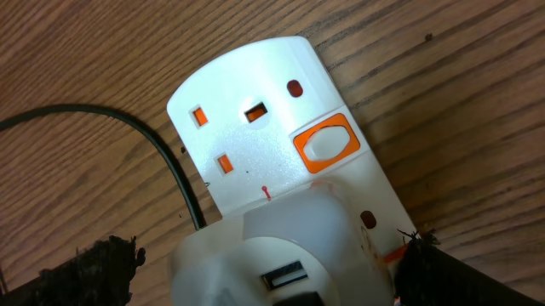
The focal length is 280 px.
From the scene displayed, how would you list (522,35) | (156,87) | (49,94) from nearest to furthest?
(522,35) → (156,87) → (49,94)

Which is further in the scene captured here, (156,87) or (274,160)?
(156,87)

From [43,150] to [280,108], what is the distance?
0.171m

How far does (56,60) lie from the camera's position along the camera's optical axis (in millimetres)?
167

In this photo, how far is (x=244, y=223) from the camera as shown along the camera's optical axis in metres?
0.082

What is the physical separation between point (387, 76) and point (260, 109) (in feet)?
0.182

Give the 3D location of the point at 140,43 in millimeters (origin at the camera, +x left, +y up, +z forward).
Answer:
(70, 58, 148)

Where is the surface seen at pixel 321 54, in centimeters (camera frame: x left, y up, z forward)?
(-2.3, 4.3, 12.2)

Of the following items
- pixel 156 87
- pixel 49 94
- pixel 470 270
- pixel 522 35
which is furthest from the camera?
pixel 49 94

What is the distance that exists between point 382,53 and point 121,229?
0.172 m

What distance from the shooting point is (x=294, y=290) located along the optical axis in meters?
0.073

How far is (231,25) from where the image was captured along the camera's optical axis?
0.132 meters

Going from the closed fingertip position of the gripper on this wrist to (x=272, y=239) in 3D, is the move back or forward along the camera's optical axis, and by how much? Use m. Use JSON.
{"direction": "back", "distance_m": 0.021}

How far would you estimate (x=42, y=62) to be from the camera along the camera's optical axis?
17.0 centimetres

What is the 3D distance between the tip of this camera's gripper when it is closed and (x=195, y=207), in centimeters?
6.5

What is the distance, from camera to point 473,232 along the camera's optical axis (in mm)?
112

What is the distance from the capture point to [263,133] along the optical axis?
0.106m

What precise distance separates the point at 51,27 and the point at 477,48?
22.3cm

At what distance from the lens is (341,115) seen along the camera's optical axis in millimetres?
103

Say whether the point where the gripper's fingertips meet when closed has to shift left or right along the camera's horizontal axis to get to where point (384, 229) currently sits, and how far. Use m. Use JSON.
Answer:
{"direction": "right", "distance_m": 0.042}

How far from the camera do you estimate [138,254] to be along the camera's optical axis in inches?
6.49

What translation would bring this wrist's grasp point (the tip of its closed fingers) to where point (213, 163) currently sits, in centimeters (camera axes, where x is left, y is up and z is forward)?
(2.3, 3.0, 1.9)

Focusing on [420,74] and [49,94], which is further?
[49,94]

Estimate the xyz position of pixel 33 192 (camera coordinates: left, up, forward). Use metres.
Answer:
(0.161, -0.028, 0.186)

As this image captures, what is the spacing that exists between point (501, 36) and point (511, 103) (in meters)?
0.025
